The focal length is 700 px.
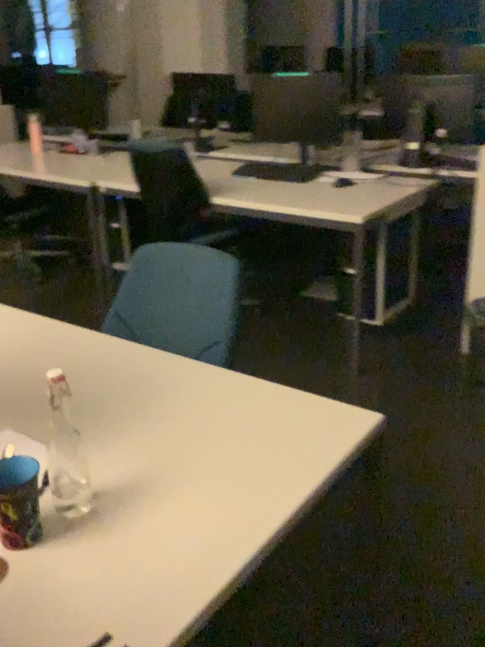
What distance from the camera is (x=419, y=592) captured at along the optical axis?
1.96m

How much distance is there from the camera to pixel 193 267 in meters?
1.79

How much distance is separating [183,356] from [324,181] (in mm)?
1971

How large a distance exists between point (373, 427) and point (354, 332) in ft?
6.37

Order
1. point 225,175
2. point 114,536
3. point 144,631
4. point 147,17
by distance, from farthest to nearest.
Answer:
1. point 147,17
2. point 225,175
3. point 114,536
4. point 144,631

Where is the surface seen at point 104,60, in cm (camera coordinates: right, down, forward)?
(-90, -172, 451)

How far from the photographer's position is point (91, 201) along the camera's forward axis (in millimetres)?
3879

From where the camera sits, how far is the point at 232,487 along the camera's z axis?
1.22m

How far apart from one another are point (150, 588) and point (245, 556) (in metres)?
0.15

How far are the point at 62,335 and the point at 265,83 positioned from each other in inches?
94.6

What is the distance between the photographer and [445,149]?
3.75 m

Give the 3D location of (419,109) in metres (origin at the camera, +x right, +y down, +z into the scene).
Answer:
(0.95, -1.15, 3.72)

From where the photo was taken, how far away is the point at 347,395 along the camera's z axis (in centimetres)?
294

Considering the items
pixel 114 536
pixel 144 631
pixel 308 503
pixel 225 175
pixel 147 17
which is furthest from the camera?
pixel 147 17

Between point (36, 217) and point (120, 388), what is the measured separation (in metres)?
3.14

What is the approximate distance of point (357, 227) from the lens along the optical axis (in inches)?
122

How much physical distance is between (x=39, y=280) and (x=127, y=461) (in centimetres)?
337

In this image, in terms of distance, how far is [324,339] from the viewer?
11.4 ft

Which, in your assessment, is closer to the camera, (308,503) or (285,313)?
(308,503)

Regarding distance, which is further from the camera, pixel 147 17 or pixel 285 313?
pixel 147 17

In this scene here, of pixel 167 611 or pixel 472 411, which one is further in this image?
pixel 472 411

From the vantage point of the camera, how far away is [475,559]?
207 centimetres

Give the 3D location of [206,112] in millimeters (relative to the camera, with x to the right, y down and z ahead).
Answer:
(-228, -1328, 4372)
